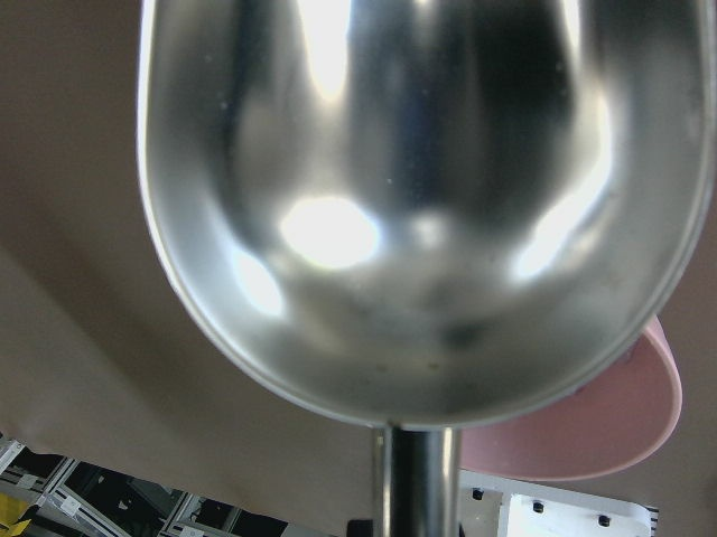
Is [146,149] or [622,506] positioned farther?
[622,506]

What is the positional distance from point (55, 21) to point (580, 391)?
0.40 meters

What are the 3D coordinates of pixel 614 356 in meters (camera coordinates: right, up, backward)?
(0.050, -0.018, -0.101)

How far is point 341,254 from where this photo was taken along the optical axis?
0.11 meters

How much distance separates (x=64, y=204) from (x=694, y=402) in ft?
1.75

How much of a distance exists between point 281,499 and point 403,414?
79.8 centimetres

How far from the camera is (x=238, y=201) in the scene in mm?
108

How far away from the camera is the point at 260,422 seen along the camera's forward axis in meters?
0.64

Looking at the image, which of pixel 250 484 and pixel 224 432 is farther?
pixel 250 484

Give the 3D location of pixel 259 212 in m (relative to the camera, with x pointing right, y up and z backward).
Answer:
(-0.021, 0.012, -0.110)

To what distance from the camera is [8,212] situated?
0.50 meters

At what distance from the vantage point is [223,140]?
0.11 meters

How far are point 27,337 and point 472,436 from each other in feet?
2.11

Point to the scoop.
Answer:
(426, 201)

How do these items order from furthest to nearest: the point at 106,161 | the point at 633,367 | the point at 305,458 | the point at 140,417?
the point at 140,417, the point at 305,458, the point at 106,161, the point at 633,367

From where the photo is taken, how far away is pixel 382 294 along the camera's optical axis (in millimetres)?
109

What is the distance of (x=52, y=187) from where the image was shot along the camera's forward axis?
0.45m

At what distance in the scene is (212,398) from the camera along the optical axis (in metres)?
0.64
